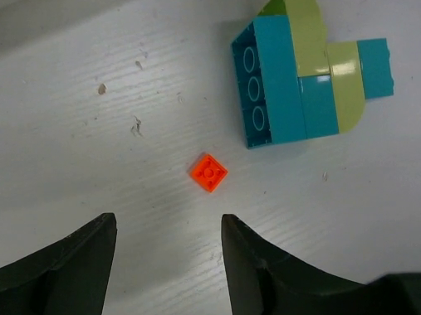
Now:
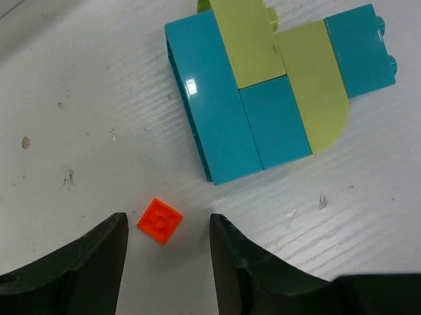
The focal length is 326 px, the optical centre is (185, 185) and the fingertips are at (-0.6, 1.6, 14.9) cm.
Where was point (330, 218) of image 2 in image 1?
[326, 190]
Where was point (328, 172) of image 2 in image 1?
[332, 154]
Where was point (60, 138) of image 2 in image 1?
[133, 91]
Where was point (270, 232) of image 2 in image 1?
[285, 195]
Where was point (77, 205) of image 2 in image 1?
[140, 151]
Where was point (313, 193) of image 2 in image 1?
[319, 169]
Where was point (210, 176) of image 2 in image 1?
[269, 138]
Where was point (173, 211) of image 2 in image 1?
[220, 166]
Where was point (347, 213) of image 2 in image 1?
[338, 189]
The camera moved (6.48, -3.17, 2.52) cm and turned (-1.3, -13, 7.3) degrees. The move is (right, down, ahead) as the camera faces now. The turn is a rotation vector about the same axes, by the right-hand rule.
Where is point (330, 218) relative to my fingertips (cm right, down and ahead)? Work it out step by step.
In image 1: (326, 190)
Lens distortion: small
With the camera's turn undone = (326, 190) rotated by (1.3, 13, -7.3) degrees = (424, 157)
Shift in x = 424 - 330 = 94 px
Pixels from centre = 424 - 185 = 239 px
Depth = (focal length × move right - pixels from centre × move ahead) / shift = (326 × 6.48 - 239 × 2.52) / 94 = (2112.48 - 602.28) / 94 = 1510.2 / 94 = 16.1 cm
Right of the camera = (x - centre x) × depth / focal length = (330 - 185) × 16.1 / 326 = 7.2 cm
Down from the camera = (y - centre y) × depth / focal length = (218 - 185) × 16.1 / 326 = 1.6 cm
Offset = (right, down, depth) - fingertips = (7.2, 1.6, 16.1) - (-0.6, 1.6, 14.9) = (7.8, 0.0, 1.2) cm
Between the fingers? no
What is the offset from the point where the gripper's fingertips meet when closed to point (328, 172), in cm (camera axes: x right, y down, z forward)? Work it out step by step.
In image 1: (332, 154)
Lens distortion: small
With the camera's turn undone = (332, 154) rotated by (1.3, 13, -7.3) degrees = (427, 115)
Shift in x = 427 - 328 = 99 px
Pixels from centre = 427 - 185 = 242 px
Depth = (focal length × move right - pixels from centre × move ahead) / shift = (326 × 6.48 - 242 × 2.52) / 99 = (2112.48 - 609.84) / 99 = 1502.64 / 99 = 15.2 cm
Right of the camera = (x - centre x) × depth / focal length = (328 - 185) × 15.2 / 326 = 6.7 cm
Down from the camera = (y - centre y) × depth / focal length = (172 - 185) × 15.2 / 326 = -0.6 cm
Offset = (right, down, depth) - fingertips = (6.7, -0.6, 15.2) - (-0.6, 1.6, 14.9) = (7.3, -2.2, 0.3) cm
Between the fingers? no
